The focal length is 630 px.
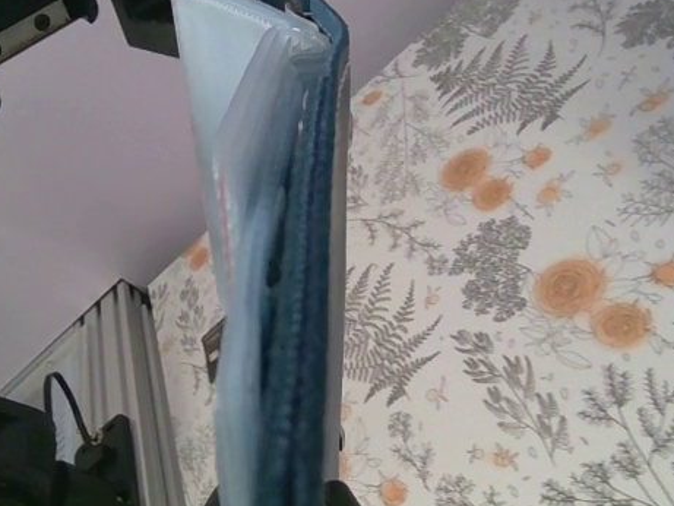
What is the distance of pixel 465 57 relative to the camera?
58.5 cm

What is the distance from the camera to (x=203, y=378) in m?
0.548

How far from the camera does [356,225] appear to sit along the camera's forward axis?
0.542 m

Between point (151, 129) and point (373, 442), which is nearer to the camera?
point (373, 442)

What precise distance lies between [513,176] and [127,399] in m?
0.404

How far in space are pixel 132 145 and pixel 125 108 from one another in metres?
0.041

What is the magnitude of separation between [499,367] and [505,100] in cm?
23.7

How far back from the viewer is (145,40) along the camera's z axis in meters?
0.203

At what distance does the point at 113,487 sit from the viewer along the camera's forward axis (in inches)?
19.43

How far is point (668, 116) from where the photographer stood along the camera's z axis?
42.1 cm

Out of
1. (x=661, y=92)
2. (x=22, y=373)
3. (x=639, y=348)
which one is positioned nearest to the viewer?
(x=639, y=348)

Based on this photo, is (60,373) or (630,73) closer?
(630,73)

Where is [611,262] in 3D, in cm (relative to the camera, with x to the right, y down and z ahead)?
(16.0, 0.6, 38.5)

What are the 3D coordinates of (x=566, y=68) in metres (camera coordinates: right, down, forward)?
(0.172, -0.139, 0.501)

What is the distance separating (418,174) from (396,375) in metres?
0.181

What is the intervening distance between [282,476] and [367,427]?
36.0cm

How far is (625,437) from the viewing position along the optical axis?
0.323 metres

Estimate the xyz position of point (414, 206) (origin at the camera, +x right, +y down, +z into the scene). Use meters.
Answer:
(0.060, -0.036, 0.512)

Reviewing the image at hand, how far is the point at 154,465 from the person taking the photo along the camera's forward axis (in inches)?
20.40

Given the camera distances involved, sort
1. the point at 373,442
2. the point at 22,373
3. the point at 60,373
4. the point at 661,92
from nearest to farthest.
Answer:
the point at 373,442 < the point at 661,92 < the point at 60,373 < the point at 22,373

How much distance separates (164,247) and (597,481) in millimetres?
549

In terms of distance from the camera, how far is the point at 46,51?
22.74 inches

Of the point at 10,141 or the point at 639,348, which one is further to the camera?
the point at 10,141
